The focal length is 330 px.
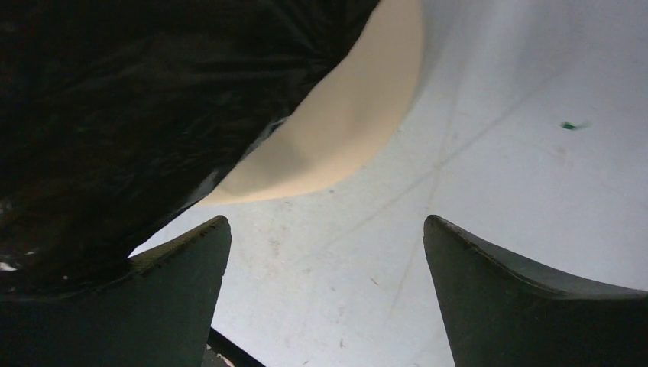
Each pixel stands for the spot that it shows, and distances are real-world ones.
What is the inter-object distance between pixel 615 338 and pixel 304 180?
0.232 metres

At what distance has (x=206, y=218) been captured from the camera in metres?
0.330

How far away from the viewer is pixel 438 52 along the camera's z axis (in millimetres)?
226

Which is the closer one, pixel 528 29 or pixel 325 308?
pixel 528 29

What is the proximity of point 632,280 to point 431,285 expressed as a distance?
106 mm

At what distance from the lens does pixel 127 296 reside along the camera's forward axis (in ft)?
0.237

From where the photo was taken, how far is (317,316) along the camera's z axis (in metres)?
0.265

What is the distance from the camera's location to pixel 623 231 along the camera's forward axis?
176 millimetres

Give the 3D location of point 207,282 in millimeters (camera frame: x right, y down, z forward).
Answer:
(-44, 36, 121)

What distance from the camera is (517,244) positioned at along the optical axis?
0.656ft

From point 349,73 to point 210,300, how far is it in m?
0.194

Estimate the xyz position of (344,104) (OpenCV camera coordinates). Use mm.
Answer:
(14, -62, 256)

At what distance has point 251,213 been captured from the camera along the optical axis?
302 mm

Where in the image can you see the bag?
[138,100]

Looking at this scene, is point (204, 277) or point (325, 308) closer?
point (204, 277)

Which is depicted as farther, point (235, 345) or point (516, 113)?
point (235, 345)

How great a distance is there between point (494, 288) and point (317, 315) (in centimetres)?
20.3

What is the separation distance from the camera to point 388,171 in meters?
0.241
